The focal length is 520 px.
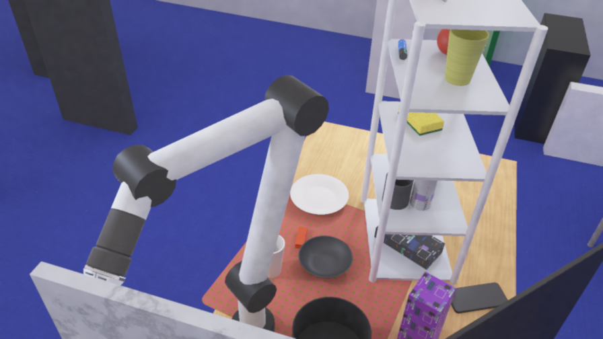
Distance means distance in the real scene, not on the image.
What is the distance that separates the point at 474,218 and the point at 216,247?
5.347 feet

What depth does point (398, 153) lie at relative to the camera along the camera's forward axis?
105.0 centimetres

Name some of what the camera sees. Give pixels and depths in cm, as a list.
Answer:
- block [301,237]: 141.0 cm
- phone [478,297]: 128.6 cm
- bowl [325,256]: 137.7 cm
- plate [319,194]: 156.0 cm

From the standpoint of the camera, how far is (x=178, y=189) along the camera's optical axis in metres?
2.871

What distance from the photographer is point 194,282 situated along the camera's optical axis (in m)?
2.400

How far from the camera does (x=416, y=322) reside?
1082 mm

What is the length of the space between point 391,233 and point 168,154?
582 millimetres

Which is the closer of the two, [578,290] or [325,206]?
[578,290]

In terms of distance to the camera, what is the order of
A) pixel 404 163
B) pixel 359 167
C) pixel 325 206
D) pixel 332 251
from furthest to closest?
1. pixel 359 167
2. pixel 325 206
3. pixel 332 251
4. pixel 404 163

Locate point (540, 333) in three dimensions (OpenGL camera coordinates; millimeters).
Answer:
(442, -303, -962)

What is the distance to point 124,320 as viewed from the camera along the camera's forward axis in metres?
0.602

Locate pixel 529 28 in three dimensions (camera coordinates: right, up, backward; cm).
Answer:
(38.6, 23.9, -88.0)

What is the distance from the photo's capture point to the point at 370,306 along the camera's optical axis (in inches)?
49.89

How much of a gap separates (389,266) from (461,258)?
7.34 inches

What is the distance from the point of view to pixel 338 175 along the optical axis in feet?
5.362

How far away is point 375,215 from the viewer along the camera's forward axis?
4.895 feet

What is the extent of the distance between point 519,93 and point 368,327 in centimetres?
57.2
